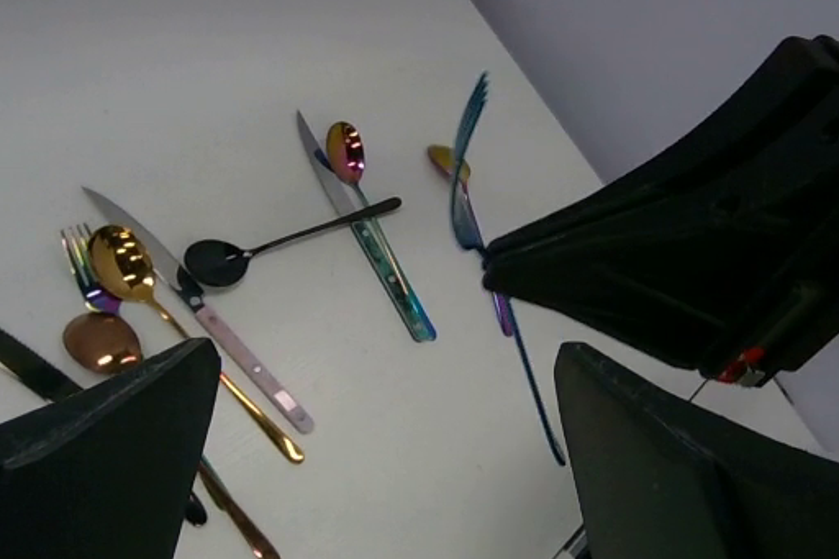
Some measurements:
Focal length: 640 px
Prompt: camera to the silver knife at (195, 312) distance pls
Answer in meters.
Response: 0.450

Prompt: The iridescent knife at (377, 246) or the black spoon at (223, 264) — which is the hand nearer to?
Response: black spoon

Prompt: Is the silver knife at (195, 312) located at the right of the gripper, in this picture? True or false?
Response: False.

